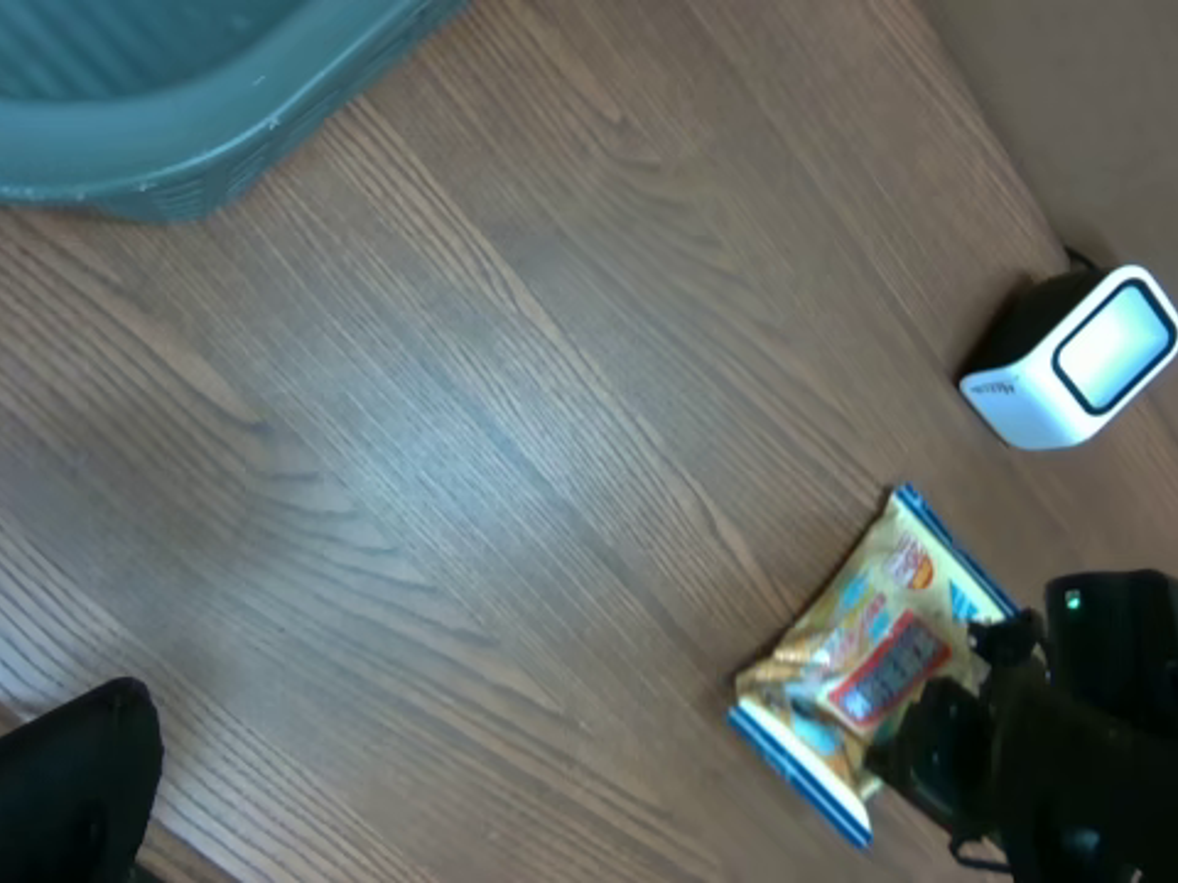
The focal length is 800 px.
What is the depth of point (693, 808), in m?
0.529
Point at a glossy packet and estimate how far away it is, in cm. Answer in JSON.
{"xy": [879, 636], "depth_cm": 56.1}
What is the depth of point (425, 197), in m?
0.450
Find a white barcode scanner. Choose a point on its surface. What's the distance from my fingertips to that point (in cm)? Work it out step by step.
Where the fingertips would meet: at (555, 726), depth ≈ 9.5 cm
White barcode scanner: at (1081, 342), depth ≈ 55.0 cm
Ahead = object depth − fingertip depth = 55.0 − 9.5 = 45.5 cm
Right of the fingertips ≈ 36.1 cm
Down from the fingertips ≈ -10.5 cm
Distance = √(ahead² + right² + down²) = √(45.5² + 36.1² + (-10.5)²) = 59.0 cm
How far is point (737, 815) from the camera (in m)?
0.543
